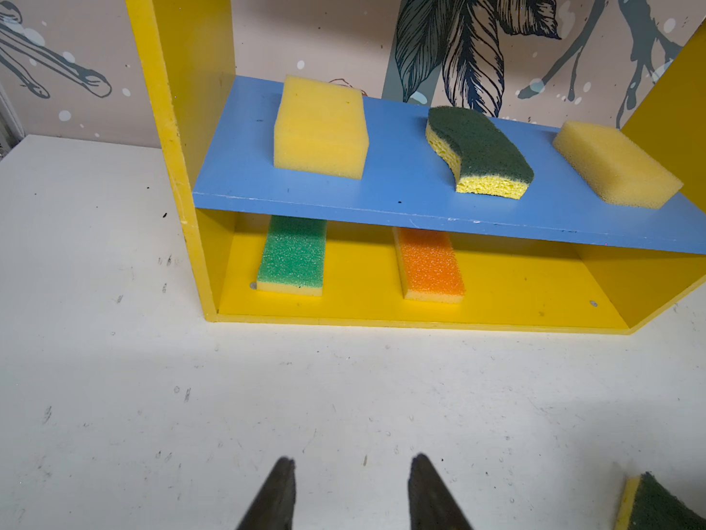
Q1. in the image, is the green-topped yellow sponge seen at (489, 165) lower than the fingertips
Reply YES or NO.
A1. NO.

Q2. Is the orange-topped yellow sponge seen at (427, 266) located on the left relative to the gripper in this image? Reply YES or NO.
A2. NO

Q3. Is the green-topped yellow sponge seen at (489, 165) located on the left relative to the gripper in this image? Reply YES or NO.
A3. NO

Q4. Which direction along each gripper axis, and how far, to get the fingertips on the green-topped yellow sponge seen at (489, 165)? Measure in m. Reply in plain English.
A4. Shift 0.115m right, 0.048m up and 0.212m forward.

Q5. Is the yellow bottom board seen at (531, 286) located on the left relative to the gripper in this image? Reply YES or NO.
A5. NO

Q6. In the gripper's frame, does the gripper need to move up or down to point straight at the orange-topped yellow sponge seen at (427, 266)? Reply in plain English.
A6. You'd move down.

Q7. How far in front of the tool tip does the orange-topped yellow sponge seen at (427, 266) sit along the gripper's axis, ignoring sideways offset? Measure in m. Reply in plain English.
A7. Approximately 0.286m.

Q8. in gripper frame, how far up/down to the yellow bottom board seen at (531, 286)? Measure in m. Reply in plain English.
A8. It's 0.106m down.

